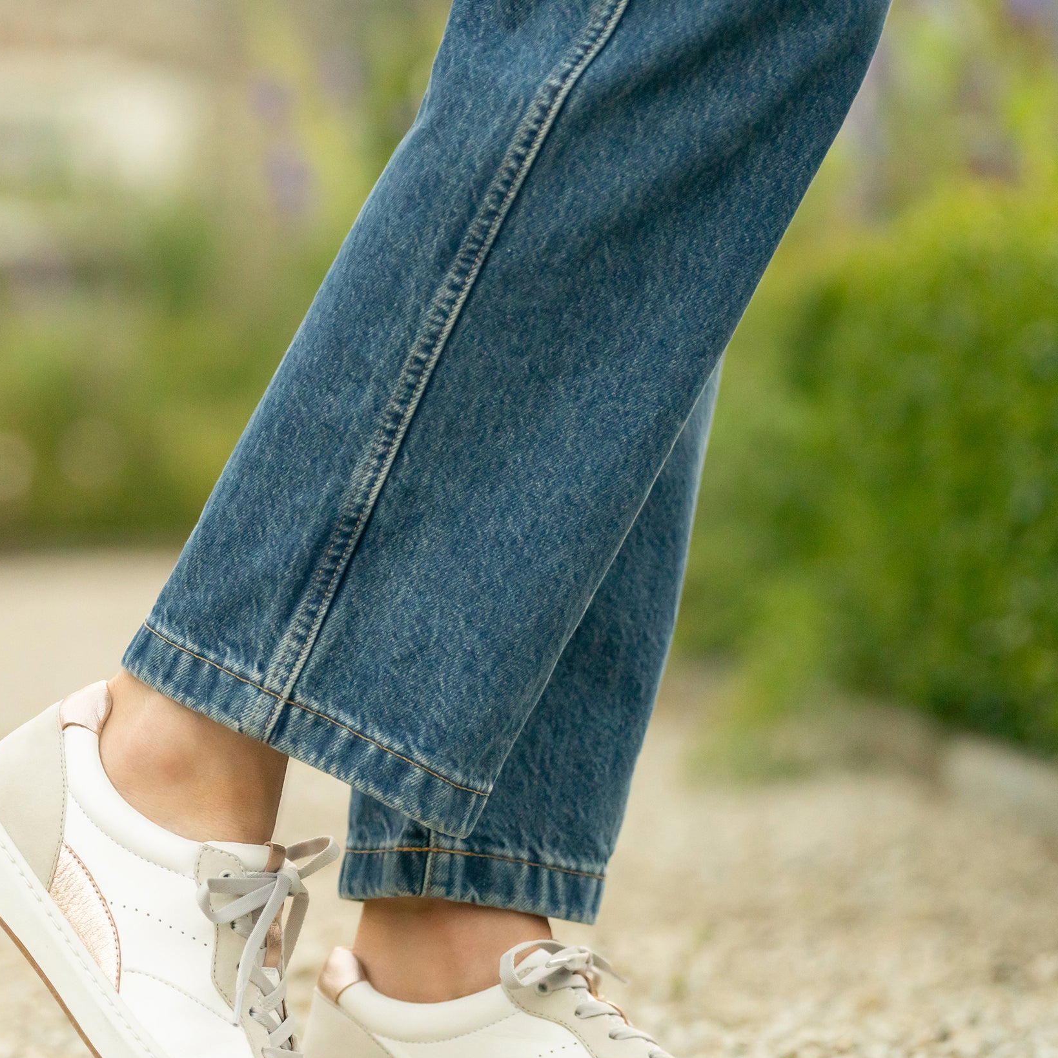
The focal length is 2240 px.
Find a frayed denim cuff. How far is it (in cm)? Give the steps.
Position in the image: (303, 732)
Edge pixels: (130, 647), (478, 817)
Apparent span = √((478 − 130)² + (817 − 647)²) = 387 px
Actual span ≈ 17.6 cm
Distance from the camera = focal length × actual span / apparent span = 2240 × 17.6 / 387 = 101.9 cm
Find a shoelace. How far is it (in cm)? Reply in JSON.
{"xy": [256, 937], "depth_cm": 106.3}
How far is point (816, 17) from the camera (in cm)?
101.2
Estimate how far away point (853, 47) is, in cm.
102.4
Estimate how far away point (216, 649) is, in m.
1.022
